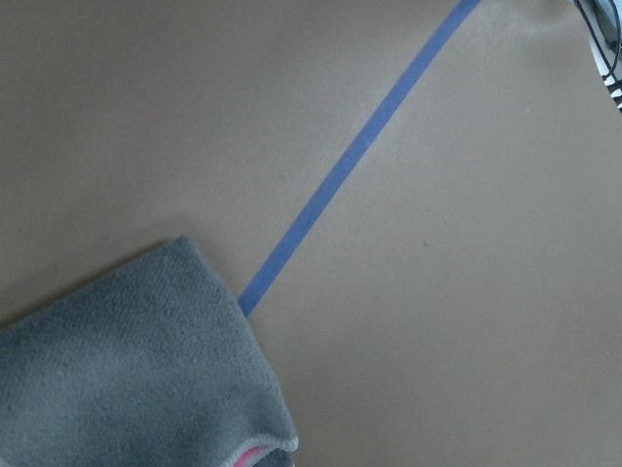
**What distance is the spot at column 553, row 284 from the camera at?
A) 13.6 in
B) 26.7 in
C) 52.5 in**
A

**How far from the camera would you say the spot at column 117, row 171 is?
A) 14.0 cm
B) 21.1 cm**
B

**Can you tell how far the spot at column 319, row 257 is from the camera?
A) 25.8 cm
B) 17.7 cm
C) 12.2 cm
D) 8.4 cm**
A

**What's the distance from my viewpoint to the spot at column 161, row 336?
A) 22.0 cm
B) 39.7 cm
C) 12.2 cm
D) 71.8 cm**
A

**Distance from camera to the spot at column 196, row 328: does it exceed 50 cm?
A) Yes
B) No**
B

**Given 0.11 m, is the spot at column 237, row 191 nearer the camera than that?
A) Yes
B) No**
B

